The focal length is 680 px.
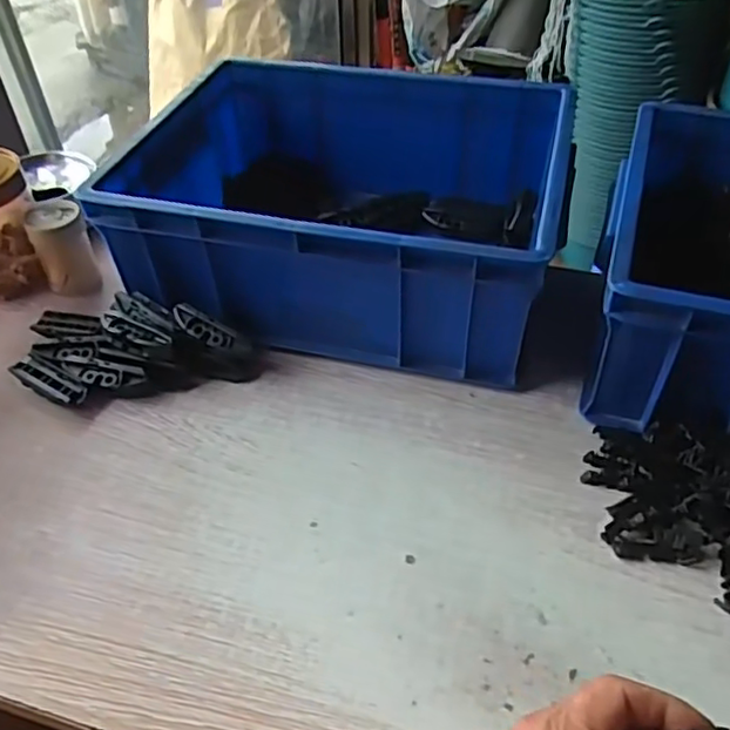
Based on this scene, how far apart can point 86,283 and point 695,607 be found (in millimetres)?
539

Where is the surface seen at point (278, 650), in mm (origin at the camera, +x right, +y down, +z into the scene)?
(-48, 159, 380)

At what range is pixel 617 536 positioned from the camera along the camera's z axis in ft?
1.37

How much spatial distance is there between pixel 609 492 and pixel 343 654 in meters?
0.20

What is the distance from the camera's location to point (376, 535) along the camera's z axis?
16.95 inches

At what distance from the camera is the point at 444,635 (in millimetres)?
384

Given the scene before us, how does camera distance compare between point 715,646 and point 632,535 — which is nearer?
point 715,646

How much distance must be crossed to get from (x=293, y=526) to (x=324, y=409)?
100mm

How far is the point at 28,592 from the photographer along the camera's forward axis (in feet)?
1.34

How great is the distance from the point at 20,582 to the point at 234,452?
0.498 feet

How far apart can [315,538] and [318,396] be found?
12.2cm

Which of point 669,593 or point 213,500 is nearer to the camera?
point 669,593

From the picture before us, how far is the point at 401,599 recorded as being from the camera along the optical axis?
1.311ft

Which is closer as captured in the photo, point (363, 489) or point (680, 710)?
point (680, 710)

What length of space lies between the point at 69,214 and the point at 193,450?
250mm

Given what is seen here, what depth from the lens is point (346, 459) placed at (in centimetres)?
47.3

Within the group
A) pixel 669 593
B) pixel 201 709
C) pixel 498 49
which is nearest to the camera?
pixel 201 709

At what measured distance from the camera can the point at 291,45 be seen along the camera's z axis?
5.996 feet

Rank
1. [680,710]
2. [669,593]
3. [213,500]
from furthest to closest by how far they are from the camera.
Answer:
[213,500] > [669,593] > [680,710]

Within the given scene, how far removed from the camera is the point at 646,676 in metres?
0.37

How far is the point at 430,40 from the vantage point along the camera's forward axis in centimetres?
176.2

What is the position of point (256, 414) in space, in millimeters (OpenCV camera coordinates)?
(-80, 37, 505)

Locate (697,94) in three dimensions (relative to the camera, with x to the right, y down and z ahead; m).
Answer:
(0.654, -0.532, 1.339)
